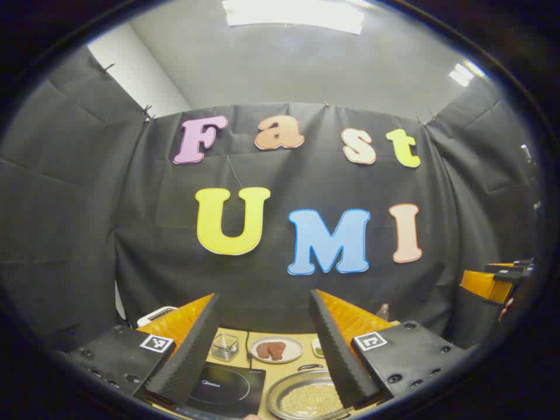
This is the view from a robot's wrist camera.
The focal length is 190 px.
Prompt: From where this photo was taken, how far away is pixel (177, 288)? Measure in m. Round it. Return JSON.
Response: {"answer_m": 0.72}

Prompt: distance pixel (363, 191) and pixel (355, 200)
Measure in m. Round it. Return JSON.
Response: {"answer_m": 0.07}

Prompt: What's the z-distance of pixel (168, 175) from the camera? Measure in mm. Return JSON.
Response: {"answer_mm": 828}

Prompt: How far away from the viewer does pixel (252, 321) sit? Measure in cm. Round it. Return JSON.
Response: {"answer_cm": 73}

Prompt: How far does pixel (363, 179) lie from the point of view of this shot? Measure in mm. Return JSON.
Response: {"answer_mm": 833}

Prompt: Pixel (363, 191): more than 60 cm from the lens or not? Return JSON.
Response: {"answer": true}

